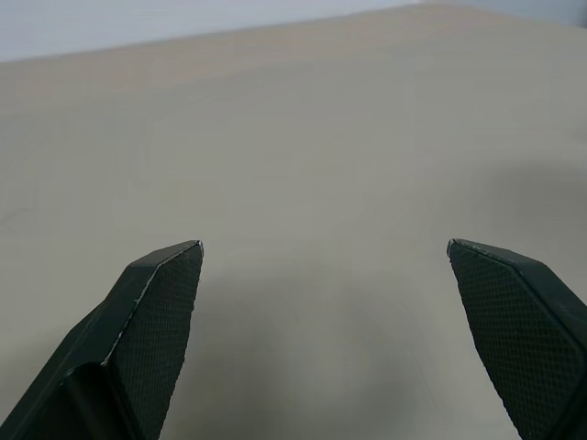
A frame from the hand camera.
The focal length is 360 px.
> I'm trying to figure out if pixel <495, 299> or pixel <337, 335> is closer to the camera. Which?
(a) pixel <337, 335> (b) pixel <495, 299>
b
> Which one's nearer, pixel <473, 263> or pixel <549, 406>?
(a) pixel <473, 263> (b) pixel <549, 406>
b
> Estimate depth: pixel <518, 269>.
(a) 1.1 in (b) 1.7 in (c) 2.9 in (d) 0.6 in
c
